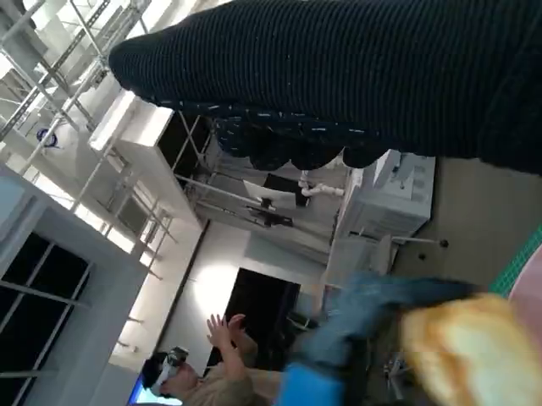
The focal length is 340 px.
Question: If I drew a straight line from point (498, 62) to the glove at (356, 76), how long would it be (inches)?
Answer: 1.1

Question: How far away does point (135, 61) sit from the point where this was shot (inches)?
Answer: 3.7

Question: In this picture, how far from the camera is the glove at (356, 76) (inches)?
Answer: 3.2

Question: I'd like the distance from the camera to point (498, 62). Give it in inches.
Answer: 2.7

